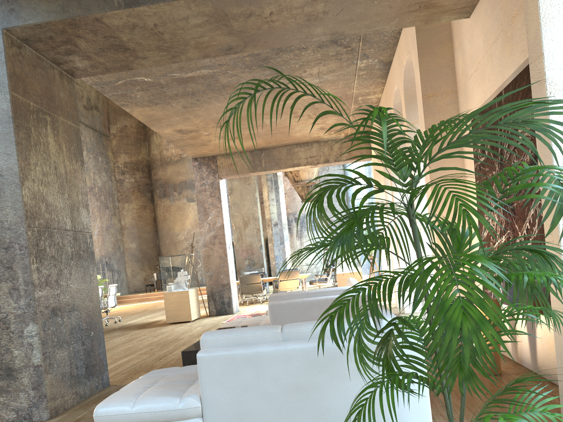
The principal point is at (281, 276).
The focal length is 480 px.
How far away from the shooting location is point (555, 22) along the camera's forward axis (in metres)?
2.44

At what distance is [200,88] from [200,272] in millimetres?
18648

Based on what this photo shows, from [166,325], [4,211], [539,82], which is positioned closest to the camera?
[539,82]

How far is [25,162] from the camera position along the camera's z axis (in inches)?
161

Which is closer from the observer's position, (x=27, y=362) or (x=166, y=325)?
(x=27, y=362)

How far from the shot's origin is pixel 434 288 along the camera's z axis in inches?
58.0

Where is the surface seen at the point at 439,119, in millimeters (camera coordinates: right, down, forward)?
(1740, -1726, 5317)

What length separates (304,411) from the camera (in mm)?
2860

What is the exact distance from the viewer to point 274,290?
17849 mm

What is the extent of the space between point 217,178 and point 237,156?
716 millimetres

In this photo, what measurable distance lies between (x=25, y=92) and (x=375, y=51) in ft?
14.8

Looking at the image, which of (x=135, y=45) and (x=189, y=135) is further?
(x=189, y=135)

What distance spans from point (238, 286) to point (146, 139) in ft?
53.9

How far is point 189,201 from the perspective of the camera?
2540cm

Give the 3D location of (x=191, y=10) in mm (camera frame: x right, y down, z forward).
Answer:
(-743, -2196, 3993)

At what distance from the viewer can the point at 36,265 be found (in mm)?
4091

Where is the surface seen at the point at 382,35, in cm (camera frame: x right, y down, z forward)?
(129, -306, 616)

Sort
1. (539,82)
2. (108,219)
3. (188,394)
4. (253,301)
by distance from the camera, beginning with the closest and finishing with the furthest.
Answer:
(539,82), (188,394), (253,301), (108,219)

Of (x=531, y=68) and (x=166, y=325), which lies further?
(x=166, y=325)

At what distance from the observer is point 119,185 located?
26.1 meters

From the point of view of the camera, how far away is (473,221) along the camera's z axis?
156 cm

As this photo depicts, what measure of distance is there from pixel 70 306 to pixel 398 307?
21.2 ft

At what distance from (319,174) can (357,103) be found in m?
9.01
